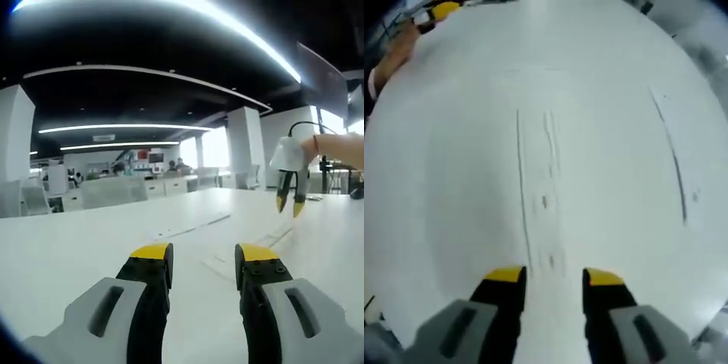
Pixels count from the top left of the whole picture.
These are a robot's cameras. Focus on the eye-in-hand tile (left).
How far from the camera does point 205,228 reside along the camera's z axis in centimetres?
46.6

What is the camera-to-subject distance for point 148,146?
17.692ft

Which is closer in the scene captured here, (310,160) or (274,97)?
(310,160)

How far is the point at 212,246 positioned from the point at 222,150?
4.963 m

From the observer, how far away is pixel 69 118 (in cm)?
328.2

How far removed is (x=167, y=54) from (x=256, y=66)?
63.10 inches

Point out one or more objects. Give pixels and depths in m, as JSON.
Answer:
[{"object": "white strips", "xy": [218, 259], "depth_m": 0.285}]

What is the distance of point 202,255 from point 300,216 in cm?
35.1

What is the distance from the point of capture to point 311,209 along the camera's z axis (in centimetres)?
43.5

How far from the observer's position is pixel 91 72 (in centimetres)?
195.3

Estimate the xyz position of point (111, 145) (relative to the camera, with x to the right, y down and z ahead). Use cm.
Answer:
(-259.3, -130.0, 533.7)

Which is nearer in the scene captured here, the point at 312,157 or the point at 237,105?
the point at 312,157

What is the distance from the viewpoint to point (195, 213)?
25.05 inches

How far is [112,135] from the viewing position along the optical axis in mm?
5000

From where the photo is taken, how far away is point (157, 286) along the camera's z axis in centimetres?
6.6

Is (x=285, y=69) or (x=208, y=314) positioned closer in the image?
(x=208, y=314)

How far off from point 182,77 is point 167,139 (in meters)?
2.978

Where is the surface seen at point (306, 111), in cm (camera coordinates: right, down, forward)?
(341.5, -200.6, 316.4)
